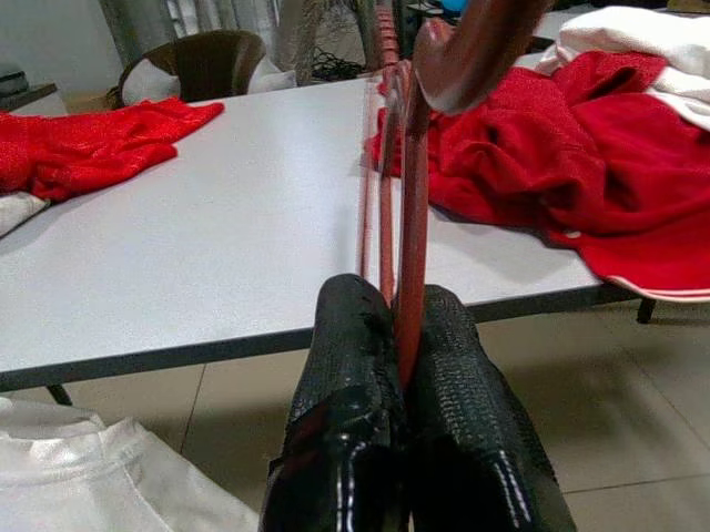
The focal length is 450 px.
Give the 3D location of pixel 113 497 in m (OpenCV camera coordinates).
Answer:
(-0.142, 0.139, 0.270)

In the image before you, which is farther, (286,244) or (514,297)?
(286,244)

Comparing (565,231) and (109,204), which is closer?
(565,231)

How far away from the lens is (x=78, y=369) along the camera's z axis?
0.253 m

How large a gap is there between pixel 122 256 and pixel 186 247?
51 mm

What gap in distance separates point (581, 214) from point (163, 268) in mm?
285

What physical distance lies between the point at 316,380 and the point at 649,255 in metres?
0.265

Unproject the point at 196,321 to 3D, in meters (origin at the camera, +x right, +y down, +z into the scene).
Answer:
(-0.093, 0.035, 0.271)

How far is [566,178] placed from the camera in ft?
0.876

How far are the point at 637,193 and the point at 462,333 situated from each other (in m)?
0.260

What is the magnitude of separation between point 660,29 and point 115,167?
22.67 inches

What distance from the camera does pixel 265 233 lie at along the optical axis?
1.165 feet

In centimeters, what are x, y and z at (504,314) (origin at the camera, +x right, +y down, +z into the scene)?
(8.6, 2.8, 25.5)

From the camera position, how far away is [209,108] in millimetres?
723

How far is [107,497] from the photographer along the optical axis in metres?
0.268

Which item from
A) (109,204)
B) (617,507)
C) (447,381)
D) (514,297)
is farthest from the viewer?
(617,507)

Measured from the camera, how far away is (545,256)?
279 millimetres

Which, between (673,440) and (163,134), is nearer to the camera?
(163,134)

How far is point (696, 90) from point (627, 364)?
2.918 feet

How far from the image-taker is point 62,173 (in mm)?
462

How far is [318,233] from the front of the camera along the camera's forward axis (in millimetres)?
344

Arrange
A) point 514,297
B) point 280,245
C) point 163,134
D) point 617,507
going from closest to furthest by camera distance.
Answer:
point 514,297, point 280,245, point 163,134, point 617,507

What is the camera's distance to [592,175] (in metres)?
0.273
